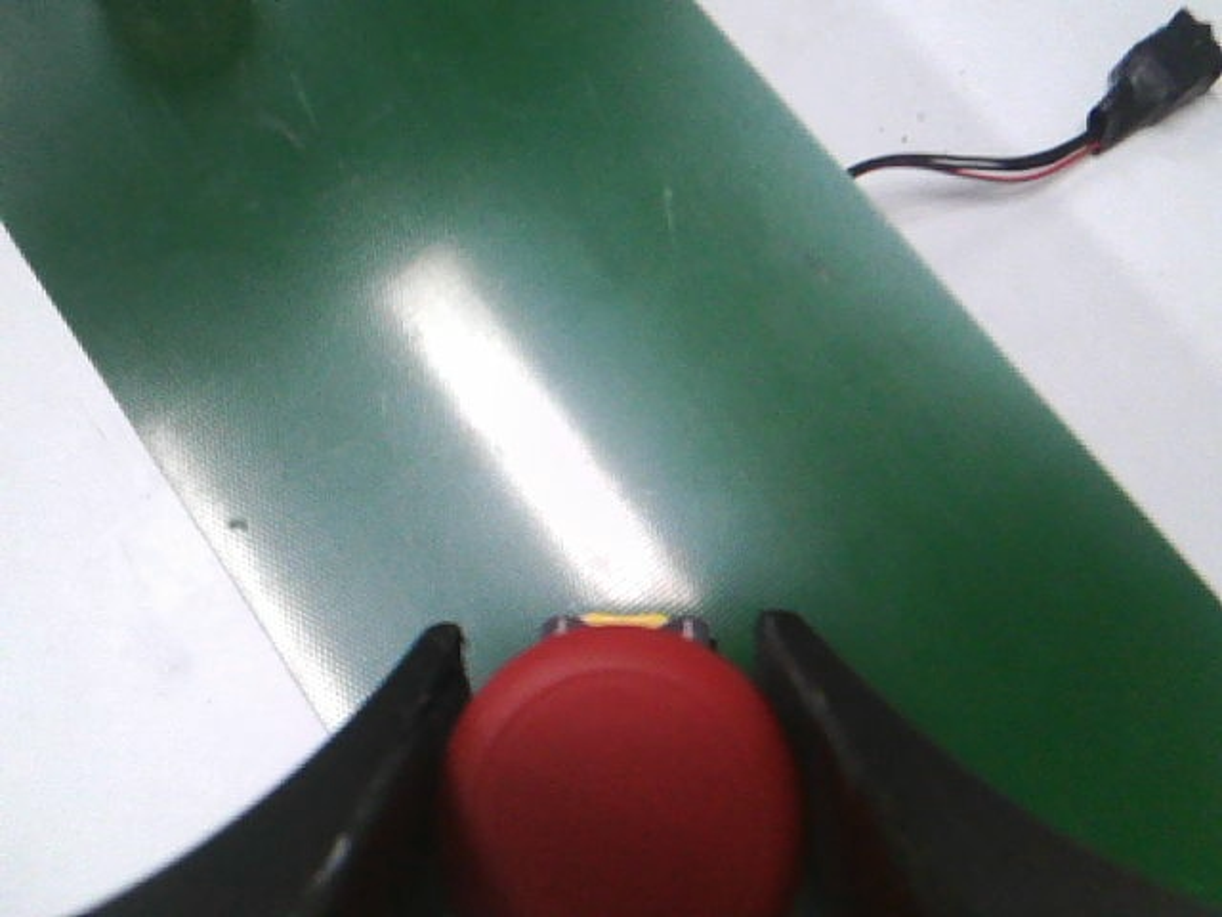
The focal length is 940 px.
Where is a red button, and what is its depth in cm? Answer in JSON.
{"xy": [621, 778], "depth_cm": 9.3}
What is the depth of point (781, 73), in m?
0.28
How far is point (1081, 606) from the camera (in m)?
0.17
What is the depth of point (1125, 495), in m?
0.18
